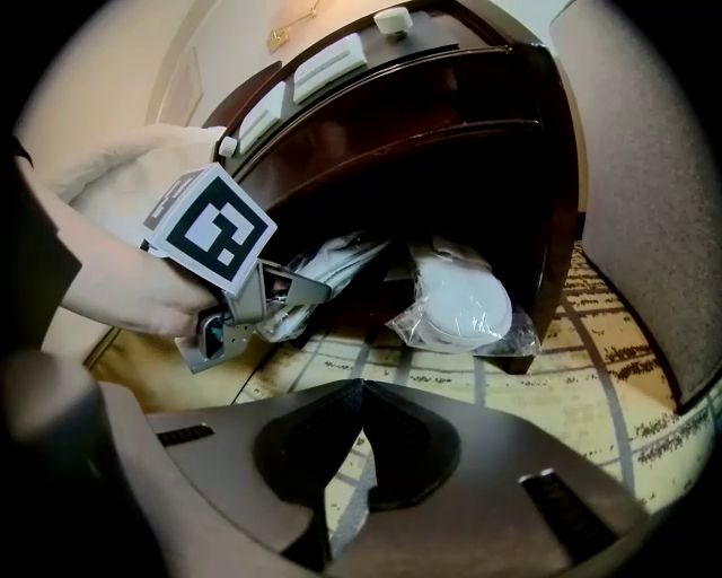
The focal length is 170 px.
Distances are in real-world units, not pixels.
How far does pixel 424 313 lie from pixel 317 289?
4.83 inches

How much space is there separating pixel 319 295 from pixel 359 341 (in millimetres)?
203

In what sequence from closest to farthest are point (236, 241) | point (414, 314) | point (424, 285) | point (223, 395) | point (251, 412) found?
point (251, 412) → point (236, 241) → point (414, 314) → point (424, 285) → point (223, 395)

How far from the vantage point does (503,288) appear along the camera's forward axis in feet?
0.484

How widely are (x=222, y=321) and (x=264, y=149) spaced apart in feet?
0.666

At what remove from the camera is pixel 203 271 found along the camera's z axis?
0.075 meters

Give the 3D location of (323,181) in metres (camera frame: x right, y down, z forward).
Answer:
(-0.038, -0.114, 0.155)

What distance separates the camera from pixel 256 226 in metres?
0.097

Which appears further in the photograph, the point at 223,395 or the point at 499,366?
the point at 223,395

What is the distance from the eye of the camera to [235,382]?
0.315 metres

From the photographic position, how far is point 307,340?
430 millimetres

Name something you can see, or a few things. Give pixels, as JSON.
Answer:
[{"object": "carpet", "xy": [543, 371]}]

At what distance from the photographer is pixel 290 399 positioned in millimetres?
74

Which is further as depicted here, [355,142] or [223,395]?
[223,395]

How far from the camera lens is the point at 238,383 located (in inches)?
12.66

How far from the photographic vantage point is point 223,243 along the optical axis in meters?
0.082

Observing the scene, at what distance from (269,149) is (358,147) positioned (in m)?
0.118

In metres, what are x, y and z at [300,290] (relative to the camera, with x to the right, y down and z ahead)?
(-0.064, -0.002, 0.176)
